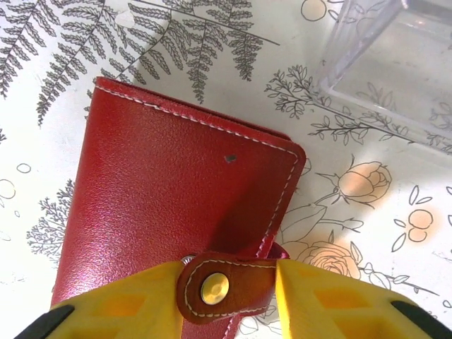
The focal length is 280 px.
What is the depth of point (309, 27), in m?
0.10
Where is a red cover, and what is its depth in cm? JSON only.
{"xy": [179, 179], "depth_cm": 8.9}
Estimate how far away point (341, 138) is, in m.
0.10
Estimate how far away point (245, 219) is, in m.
0.09
